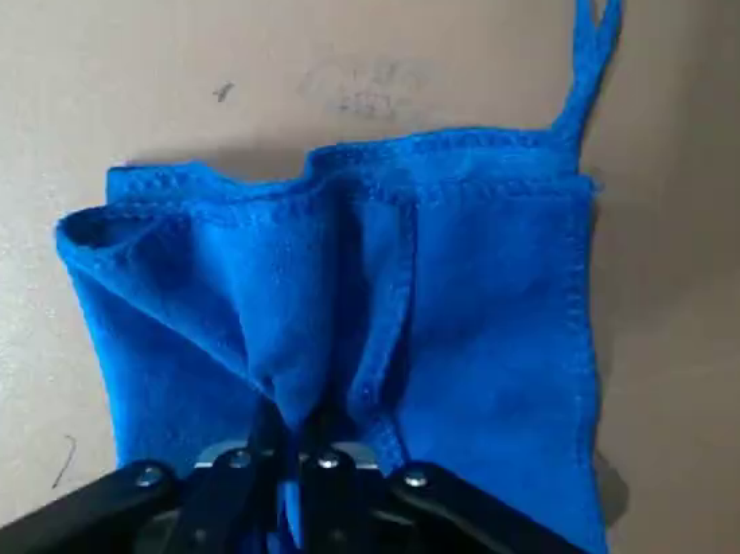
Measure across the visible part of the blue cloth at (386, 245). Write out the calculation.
Real size ≈ 14.1 cm
Edges: (58, 236), (586, 251)
Size in pixels = √((586 − 58)² + (251 − 236)²) = 528 px
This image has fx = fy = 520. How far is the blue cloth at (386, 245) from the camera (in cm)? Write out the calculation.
Distance from the camera = focal length × real size / size in pixels = 520 × 14.1 / 528 = 13.9 cm
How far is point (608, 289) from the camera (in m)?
0.155
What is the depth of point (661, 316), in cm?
15.7
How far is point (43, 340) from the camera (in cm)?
15.4
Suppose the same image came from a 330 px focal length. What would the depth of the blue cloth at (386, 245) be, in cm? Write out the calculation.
Distance from the camera = focal length × real size / size in pixels = 330 × 14.1 / 528 = 8.8 cm
